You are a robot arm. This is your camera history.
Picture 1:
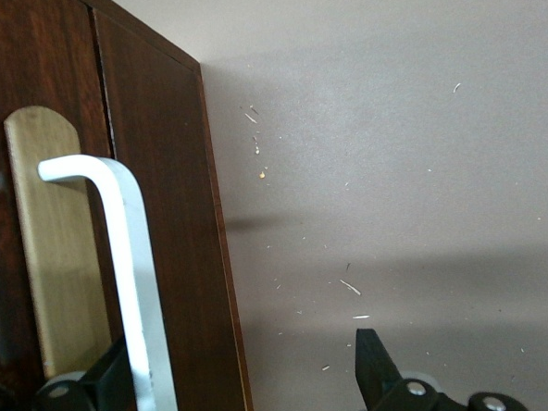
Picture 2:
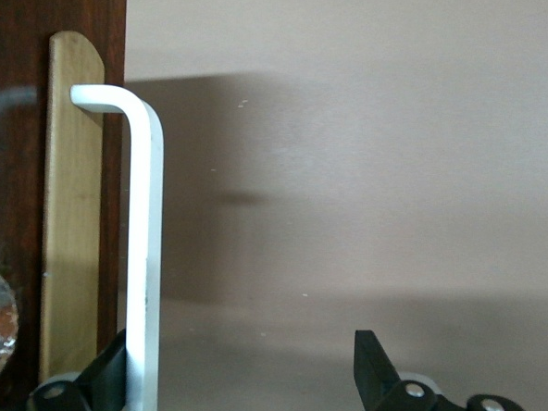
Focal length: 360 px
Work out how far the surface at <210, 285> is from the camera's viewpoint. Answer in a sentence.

The surface at <210, 285> sits about 276 millimeters away.

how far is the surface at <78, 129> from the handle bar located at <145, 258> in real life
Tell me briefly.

roughly 62 millimeters

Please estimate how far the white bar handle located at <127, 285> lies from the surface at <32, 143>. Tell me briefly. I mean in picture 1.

About 62 millimeters, straight-line.

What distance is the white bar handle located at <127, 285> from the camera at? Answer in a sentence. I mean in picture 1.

Its depth is about 119 millimeters.

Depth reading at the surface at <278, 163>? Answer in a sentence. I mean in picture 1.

That's 265 millimeters.

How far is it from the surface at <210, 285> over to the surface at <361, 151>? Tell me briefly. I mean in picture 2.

151 millimeters

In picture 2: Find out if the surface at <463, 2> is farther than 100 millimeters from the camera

yes

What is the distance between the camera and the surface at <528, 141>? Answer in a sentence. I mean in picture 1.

That's 221 millimeters.

